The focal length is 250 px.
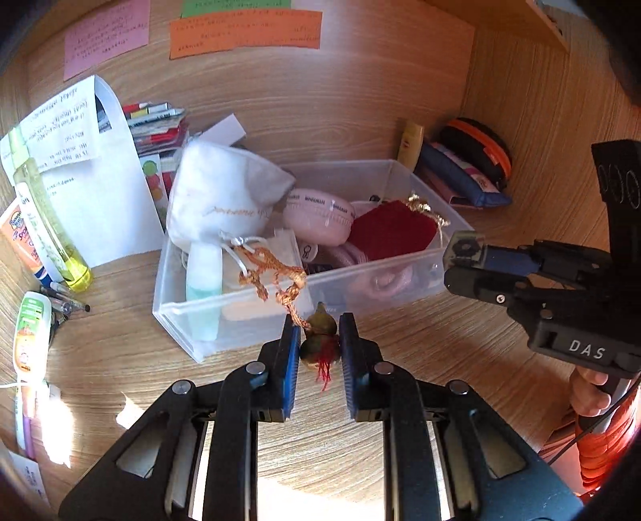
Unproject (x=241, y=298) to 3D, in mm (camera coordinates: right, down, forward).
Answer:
(-44, 21, 130)

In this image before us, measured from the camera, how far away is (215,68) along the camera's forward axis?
9.13 inches

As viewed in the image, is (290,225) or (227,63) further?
(227,63)

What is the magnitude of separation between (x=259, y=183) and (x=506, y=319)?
0.943 ft

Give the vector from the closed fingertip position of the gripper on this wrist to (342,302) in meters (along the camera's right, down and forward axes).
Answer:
(0.016, -0.004, 0.046)

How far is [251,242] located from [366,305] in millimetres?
103

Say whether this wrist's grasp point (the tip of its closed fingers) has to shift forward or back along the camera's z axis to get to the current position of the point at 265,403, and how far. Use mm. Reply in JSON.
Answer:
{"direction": "back", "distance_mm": 65}

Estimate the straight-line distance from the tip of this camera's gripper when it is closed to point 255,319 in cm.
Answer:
4.9

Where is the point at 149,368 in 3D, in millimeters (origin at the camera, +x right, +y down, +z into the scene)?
(-145, 92, 156)

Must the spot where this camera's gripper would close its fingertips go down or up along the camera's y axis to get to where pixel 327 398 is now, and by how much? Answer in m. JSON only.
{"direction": "down", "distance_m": 0.068}

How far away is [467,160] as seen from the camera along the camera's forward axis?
0.350 metres

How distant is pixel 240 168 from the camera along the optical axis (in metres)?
0.153

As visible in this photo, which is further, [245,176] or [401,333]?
[401,333]

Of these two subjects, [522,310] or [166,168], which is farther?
[166,168]

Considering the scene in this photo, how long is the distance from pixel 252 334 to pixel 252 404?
0.112 m

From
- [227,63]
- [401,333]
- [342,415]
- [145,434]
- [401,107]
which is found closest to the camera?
[145,434]

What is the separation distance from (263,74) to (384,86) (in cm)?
19.9

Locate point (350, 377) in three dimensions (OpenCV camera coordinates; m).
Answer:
(0.010, 0.041, 0.078)

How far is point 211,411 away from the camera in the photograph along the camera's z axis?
2.48 inches

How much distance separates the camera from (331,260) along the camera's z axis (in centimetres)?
22.8

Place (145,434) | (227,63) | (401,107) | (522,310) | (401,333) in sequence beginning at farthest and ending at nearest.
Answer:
(401,107)
(227,63)
(401,333)
(522,310)
(145,434)

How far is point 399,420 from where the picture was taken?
5.4 cm

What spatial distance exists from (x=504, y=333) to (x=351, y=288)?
189 millimetres

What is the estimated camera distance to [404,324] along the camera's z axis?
21.0 centimetres

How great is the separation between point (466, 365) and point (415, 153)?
347 millimetres

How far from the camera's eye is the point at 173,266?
0.149m

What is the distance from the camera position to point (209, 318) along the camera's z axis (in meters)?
0.136
